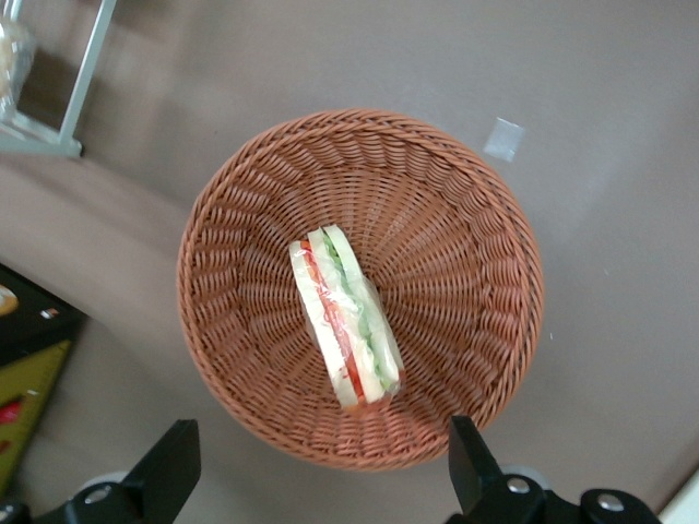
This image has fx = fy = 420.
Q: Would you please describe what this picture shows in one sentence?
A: A wrapped sandwich lies in a round, reddish-brown wicker basket on a grey surface, with two black gripper fingers at the bottom edge.
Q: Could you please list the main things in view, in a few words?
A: Wicker basket, wrapped sandwich, black-and-yellow object, pale frame, black gripper fingers
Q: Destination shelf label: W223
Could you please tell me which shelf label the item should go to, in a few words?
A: W223
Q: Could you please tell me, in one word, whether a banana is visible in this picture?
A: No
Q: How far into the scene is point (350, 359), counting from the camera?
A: 28.4 cm.
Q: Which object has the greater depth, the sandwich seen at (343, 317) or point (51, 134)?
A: Point (51, 134).
